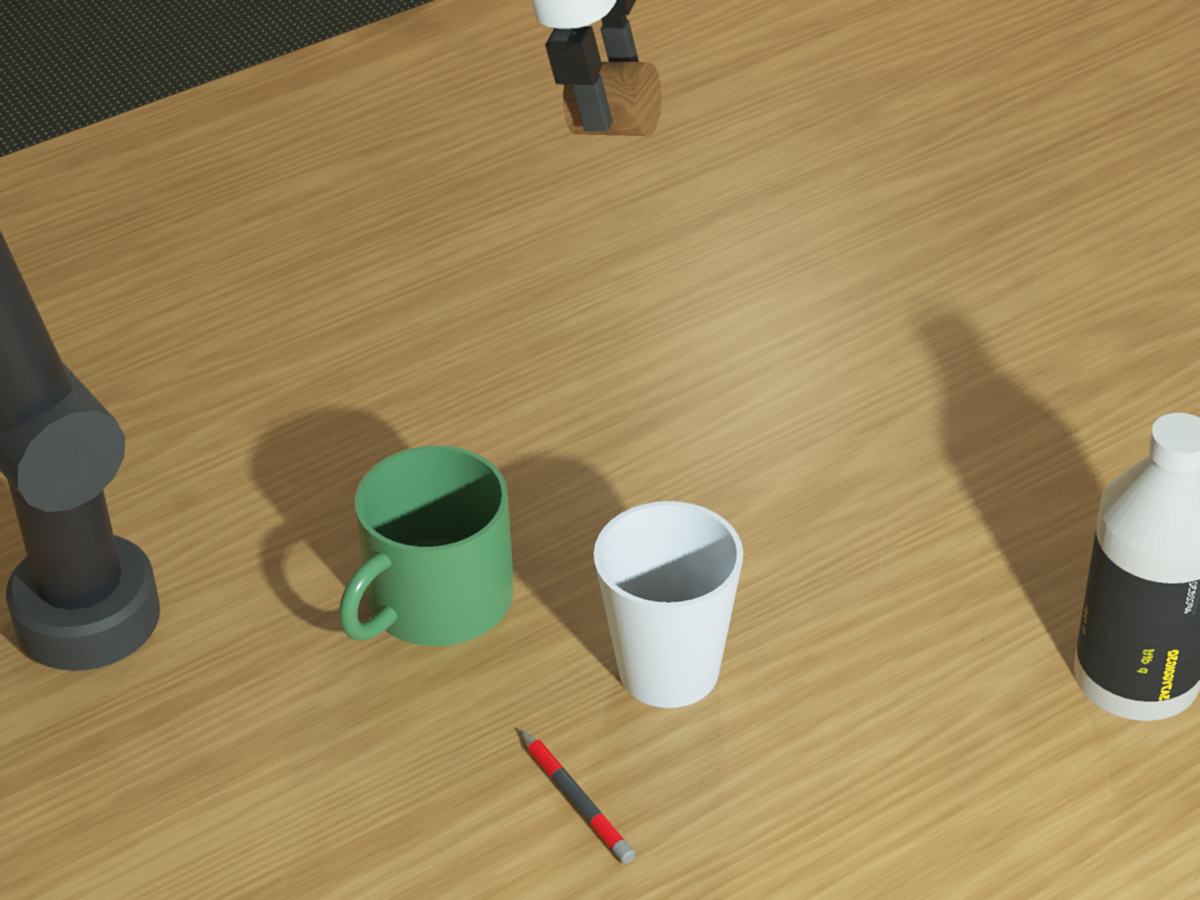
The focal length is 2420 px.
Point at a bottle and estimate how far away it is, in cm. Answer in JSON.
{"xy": [1146, 582], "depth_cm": 122.7}
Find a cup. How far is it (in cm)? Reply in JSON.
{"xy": [668, 570], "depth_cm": 131.9}
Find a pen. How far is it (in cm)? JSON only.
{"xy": [579, 799], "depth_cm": 125.4}
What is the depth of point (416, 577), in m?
1.31
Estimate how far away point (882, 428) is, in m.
1.47
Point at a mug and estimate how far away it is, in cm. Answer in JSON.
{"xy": [437, 577], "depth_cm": 131.0}
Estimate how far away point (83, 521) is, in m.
1.29
